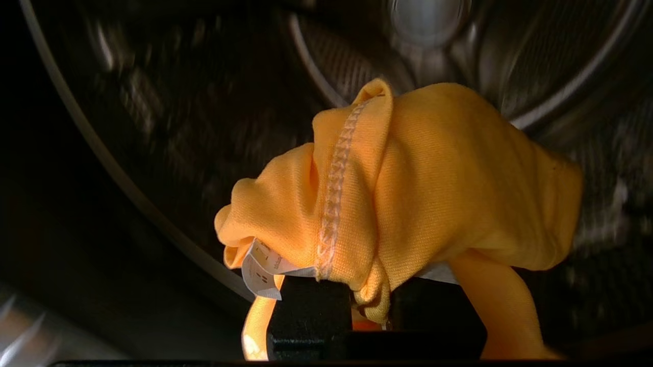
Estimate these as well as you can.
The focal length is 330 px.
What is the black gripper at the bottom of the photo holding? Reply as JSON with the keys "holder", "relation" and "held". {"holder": "black gripper", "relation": "holding", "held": "yellow-orange cloth"}
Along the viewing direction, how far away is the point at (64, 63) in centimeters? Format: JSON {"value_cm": 27.6}
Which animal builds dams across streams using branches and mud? Beavers build dams across streams using branches and mud.
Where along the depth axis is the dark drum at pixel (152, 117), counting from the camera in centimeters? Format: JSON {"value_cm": 34.1}
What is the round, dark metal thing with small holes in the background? It looks like the inside of a washing machine or dryer drum.
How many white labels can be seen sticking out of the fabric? One label
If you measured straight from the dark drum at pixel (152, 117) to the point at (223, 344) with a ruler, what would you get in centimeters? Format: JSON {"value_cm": 23.9}
